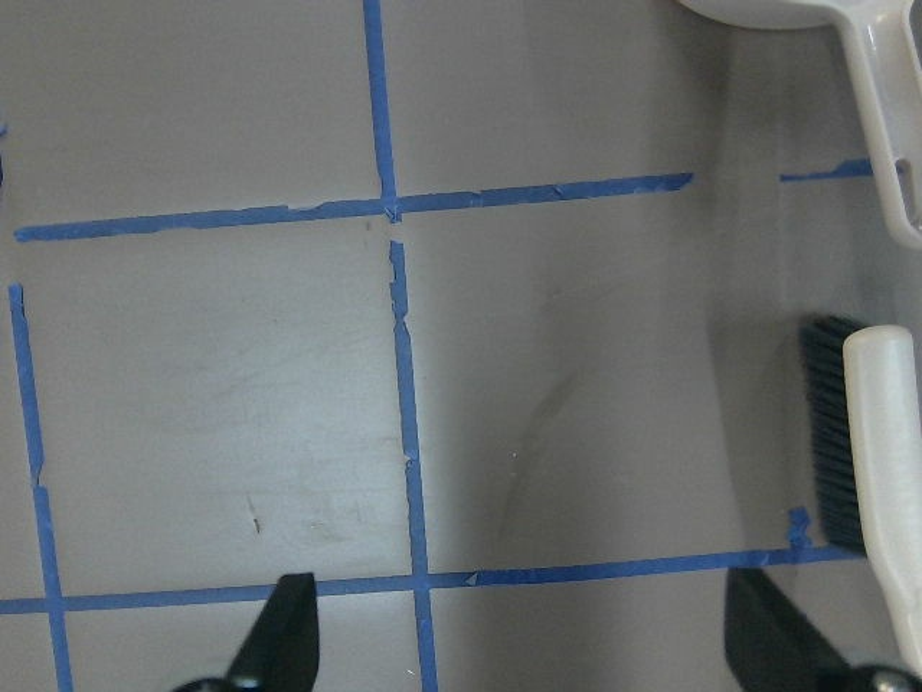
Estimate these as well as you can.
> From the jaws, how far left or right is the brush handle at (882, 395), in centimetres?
21.2 centimetres to the right
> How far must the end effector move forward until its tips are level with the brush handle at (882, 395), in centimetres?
20.5 centimetres
